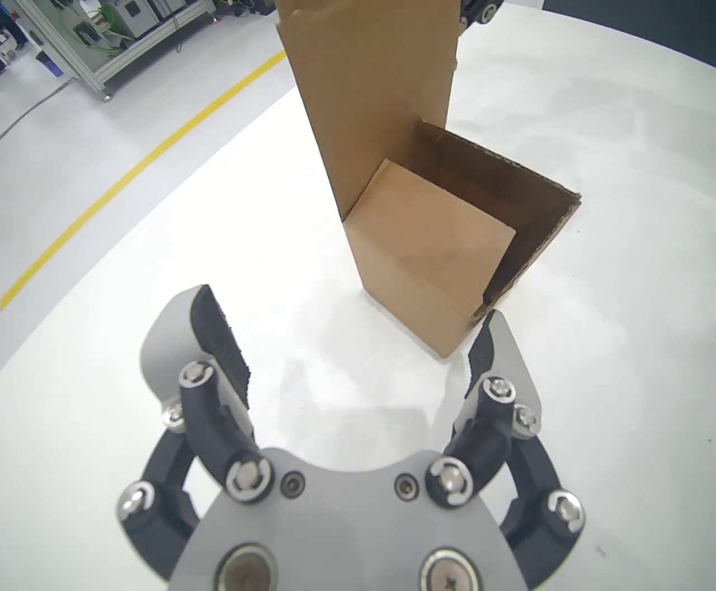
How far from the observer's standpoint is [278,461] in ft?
0.204

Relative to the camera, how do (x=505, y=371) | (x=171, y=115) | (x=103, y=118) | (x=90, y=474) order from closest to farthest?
(x=505, y=371), (x=90, y=474), (x=171, y=115), (x=103, y=118)

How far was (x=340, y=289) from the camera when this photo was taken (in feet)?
0.700

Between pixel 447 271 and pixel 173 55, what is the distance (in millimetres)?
3132

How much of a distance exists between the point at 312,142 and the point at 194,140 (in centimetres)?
163.1

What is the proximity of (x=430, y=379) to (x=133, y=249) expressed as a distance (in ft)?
1.063

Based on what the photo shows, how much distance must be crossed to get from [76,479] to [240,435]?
251 mm

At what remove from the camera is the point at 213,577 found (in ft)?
0.158

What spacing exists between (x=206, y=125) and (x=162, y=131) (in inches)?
13.21

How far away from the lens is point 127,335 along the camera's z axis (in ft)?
0.780

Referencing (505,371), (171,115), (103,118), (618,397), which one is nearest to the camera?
(505,371)

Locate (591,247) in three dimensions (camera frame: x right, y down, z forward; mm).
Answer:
(178, -39, 187)

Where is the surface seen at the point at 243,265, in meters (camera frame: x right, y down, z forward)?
(-0.096, -0.031, 0.242)

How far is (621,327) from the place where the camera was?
163 millimetres

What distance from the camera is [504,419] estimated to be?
7.1 centimetres

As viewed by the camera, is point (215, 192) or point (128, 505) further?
point (215, 192)

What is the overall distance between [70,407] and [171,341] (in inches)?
9.92

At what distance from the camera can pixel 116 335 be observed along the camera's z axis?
24.1cm

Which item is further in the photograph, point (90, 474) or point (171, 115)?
point (171, 115)

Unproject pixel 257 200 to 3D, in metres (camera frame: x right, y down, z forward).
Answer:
(-0.094, -0.102, 0.271)

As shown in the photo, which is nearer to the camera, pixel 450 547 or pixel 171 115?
pixel 450 547

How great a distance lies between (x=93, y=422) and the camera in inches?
8.25

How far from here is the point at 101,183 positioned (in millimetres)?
1500
